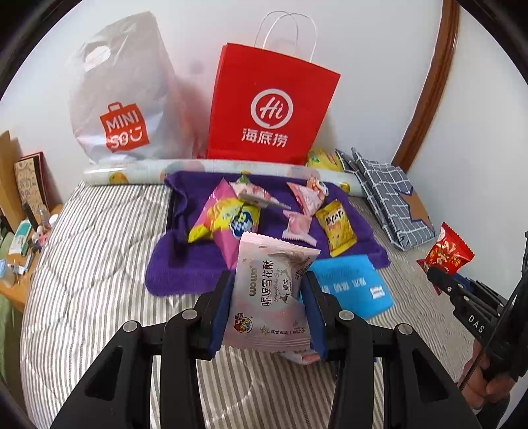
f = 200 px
Which way the red paper bag at (271, 105) moves to reach the grey Miniso plastic bag at (121, 96), left or right in the image: left.
the pale pink snowflake-crisp packet at (269, 297) is the destination; in depth from the camera, the red paper bag at (271, 105) goes closer
In this photo, the way the yellow packet at (336, 227) must go, left or right, to reach the purple towel at (185, 270) is left.
If the pale pink snowflake-crisp packet at (269, 297) were picked up and set down at the grey Miniso plastic bag at (121, 96), it would have traveled across the image to the left.
the depth move for the purple towel at (185, 270) to reach the yellow packet at (336, 227), relative to the camera, is farther
For the pale pink snowflake-crisp packet at (269, 297) versus the red paper bag at (271, 105) in the camera frame, the vertical direction is down.
In image terms, the vertical direction the yellow packet at (336, 227) must move to reach the grey Miniso plastic bag at (121, 96) is up.
The vertical direction in the picture that takes the red paper bag at (271, 105) to the purple towel at (185, 270) is down.
